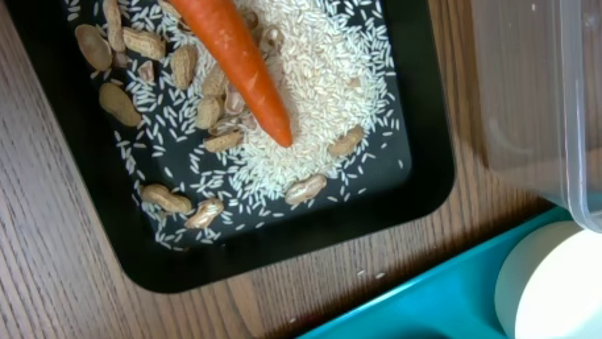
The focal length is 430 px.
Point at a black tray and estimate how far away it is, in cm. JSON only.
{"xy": [422, 176], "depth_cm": 26.6}
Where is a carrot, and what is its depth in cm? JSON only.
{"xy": [232, 50], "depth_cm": 20.8}
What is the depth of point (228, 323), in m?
0.28
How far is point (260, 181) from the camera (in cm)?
25.6
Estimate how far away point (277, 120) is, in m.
0.23
